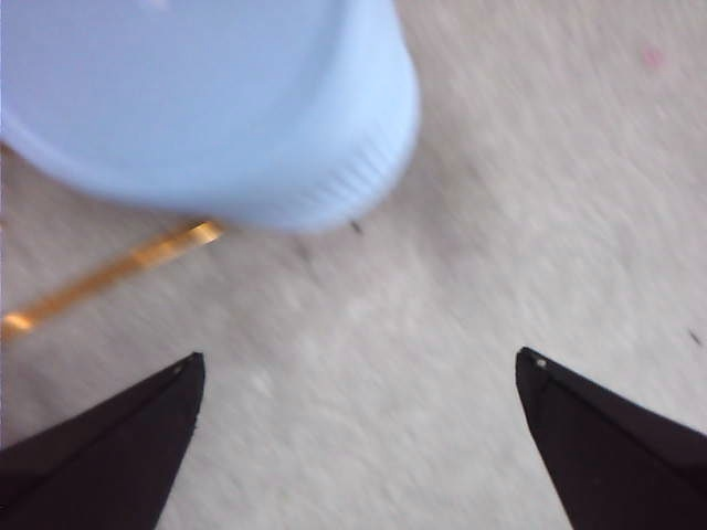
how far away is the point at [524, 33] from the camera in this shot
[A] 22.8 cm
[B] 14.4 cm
A
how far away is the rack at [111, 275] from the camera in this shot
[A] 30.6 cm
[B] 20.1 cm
B
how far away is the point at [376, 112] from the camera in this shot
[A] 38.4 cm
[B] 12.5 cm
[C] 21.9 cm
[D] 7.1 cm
B
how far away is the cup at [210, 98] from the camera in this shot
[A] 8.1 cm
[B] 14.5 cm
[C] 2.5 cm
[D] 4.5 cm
A
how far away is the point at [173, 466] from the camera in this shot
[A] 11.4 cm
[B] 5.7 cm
A
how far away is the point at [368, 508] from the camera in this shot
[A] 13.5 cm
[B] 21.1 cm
B
